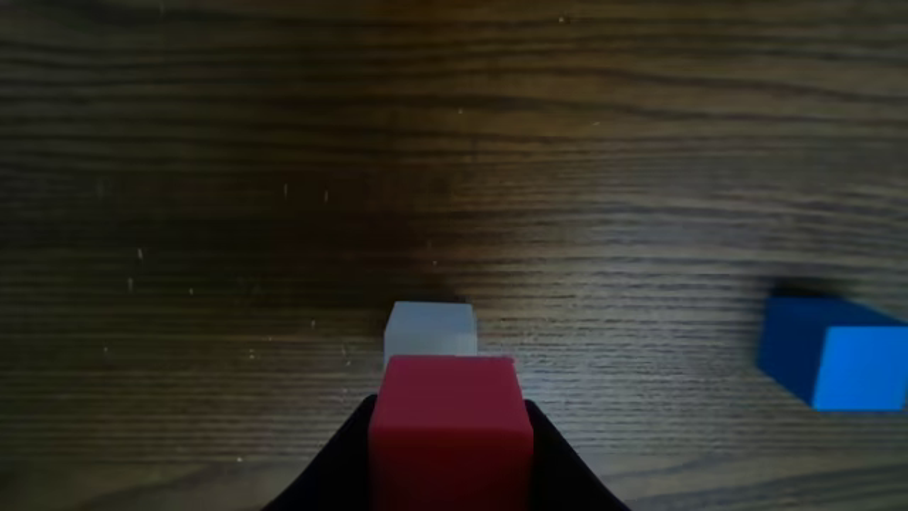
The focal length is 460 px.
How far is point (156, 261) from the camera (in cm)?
15.2
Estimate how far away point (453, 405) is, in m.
0.079
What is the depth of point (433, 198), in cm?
14.7
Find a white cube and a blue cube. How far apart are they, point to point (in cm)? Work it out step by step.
White cube: at (429, 331), depth ≈ 13.0 cm
Blue cube: at (834, 354), depth ≈ 12.9 cm
Offset in the image plane ≈ 11.6 cm
Depth offset = 13.0 - 12.9 = 0.1 cm
Distance = sqrt(offset in the image plane^2 + depth offset^2) = sqrt(11.6^2 + 0.1^2) = 11.6 cm
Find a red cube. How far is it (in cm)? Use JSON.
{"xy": [451, 425], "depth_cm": 7.4}
